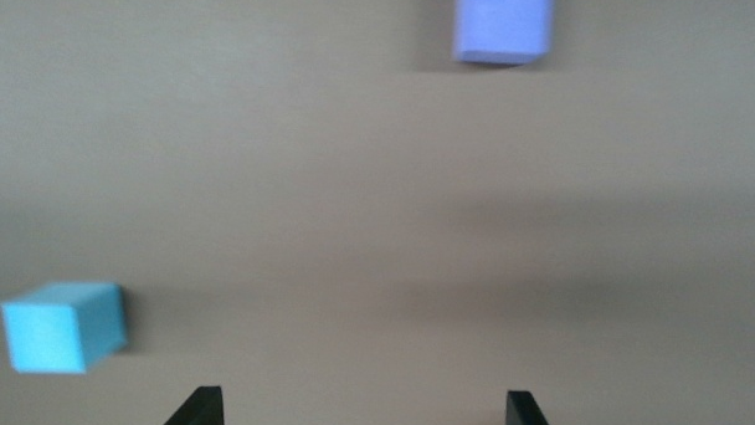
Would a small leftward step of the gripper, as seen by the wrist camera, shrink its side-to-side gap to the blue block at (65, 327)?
Yes.
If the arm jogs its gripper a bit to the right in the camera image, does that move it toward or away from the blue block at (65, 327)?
Away from.
